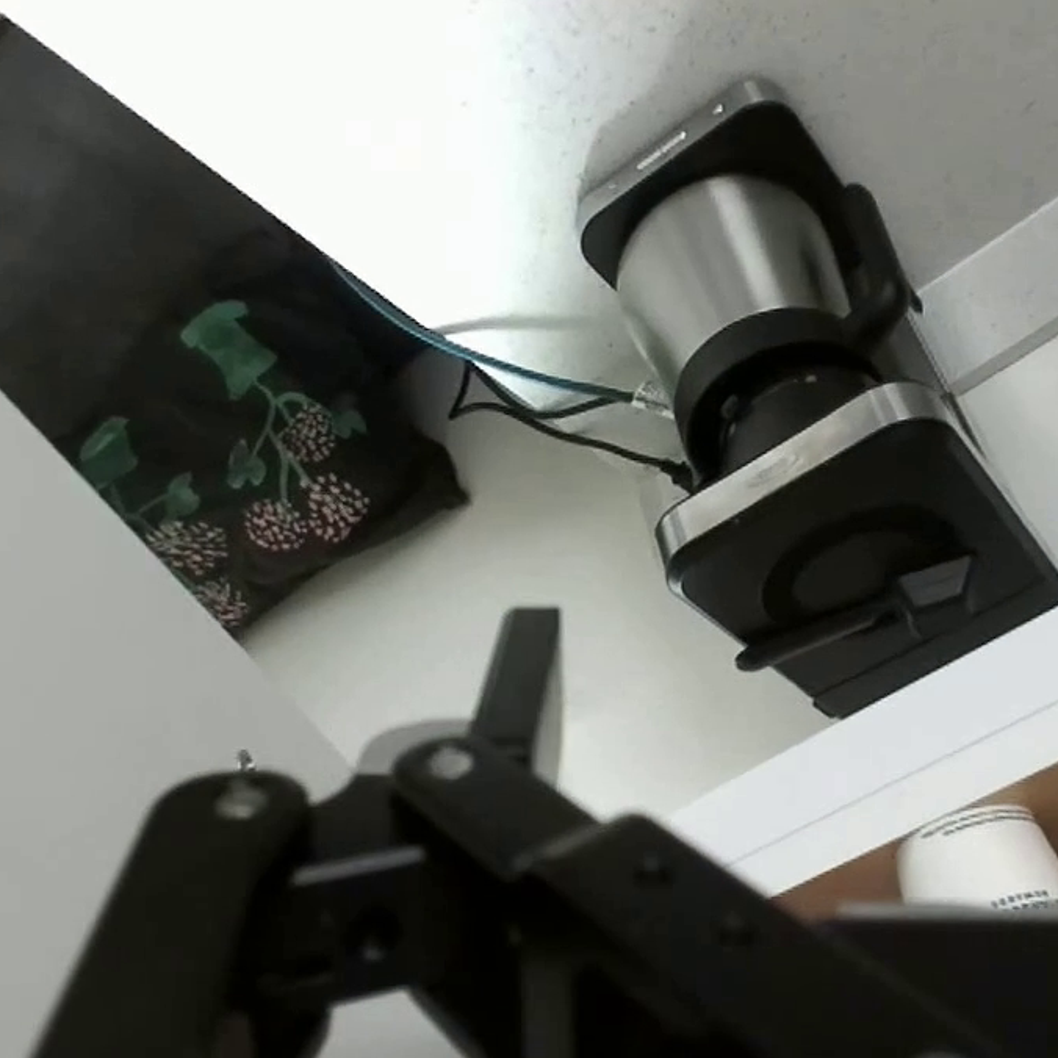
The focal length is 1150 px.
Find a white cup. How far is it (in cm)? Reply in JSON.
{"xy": [977, 860], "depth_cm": 38.1}
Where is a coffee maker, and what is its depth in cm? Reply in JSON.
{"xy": [852, 551], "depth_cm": 63.8}
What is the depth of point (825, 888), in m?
0.417
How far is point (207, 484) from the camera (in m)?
1.233
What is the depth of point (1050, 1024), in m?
0.085
